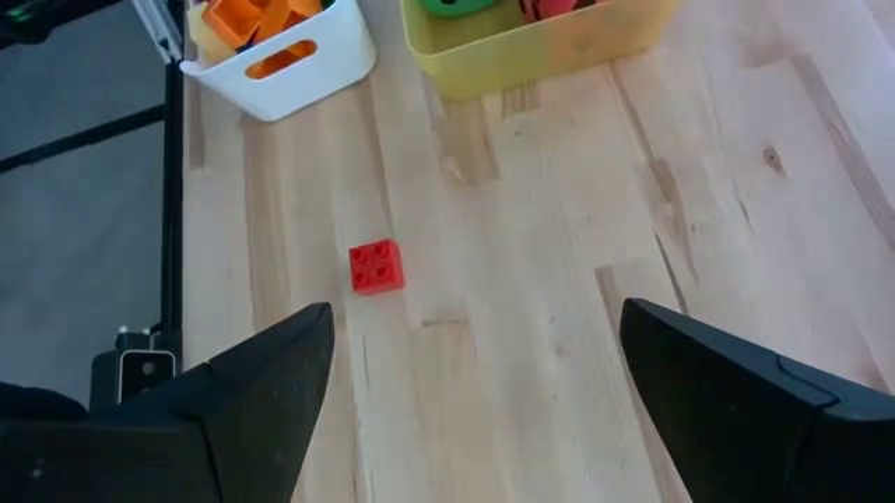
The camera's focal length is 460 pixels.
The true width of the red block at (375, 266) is 4 centimeters.
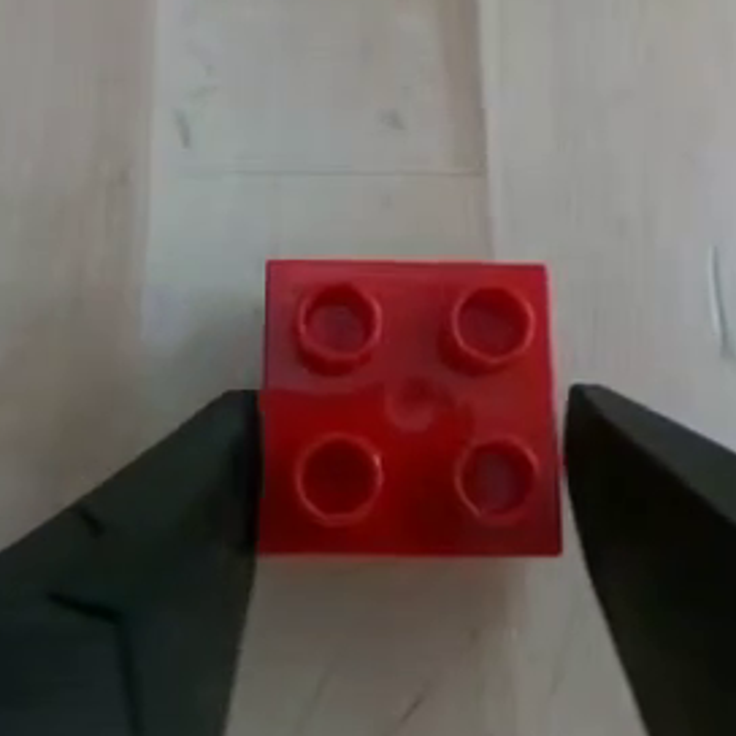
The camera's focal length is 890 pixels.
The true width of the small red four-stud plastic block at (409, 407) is 3 centimeters.
